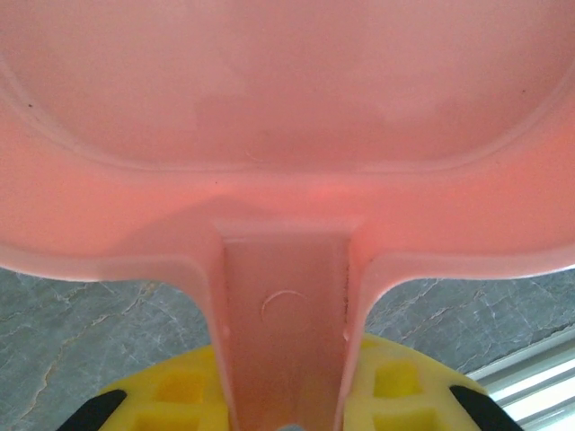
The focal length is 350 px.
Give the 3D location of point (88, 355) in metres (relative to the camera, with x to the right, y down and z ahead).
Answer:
(-0.145, 0.103, 0.261)

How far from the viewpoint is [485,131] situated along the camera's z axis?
0.246 ft

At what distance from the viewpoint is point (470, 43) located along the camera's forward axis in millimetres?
72

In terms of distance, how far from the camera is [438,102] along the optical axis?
0.07 m

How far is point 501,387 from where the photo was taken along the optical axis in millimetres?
315

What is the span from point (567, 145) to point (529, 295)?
0.965 feet

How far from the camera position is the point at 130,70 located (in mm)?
75

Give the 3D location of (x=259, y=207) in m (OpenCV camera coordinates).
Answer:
(-0.004, -0.002, 0.066)

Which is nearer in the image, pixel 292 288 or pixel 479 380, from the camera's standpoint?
pixel 292 288

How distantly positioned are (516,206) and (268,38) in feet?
0.19

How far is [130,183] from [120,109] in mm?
17

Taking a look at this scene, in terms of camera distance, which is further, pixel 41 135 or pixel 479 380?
pixel 479 380

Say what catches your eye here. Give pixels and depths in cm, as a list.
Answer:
- dustpan handle [286, 314]: 6.5 cm

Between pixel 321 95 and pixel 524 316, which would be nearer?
pixel 321 95

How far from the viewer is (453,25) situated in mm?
71

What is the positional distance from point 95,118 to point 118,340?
23.2 cm

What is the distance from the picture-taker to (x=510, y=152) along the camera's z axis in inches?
2.89

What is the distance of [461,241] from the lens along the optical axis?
6.0 centimetres
